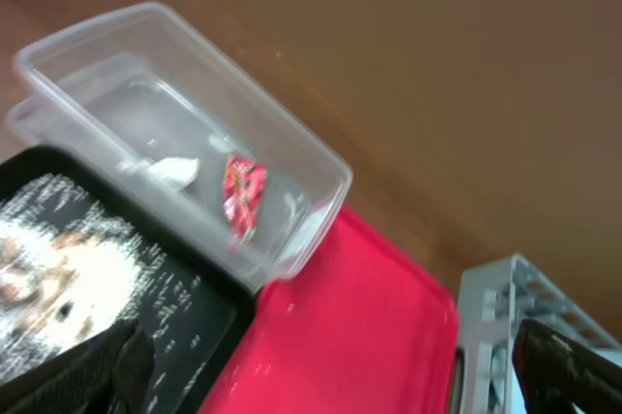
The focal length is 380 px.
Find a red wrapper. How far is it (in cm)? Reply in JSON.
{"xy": [245, 174], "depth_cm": 50.2}
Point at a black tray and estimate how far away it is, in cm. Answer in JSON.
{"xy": [217, 320], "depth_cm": 40.9}
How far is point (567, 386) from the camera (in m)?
0.074
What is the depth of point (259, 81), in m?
0.624
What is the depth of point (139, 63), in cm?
48.7
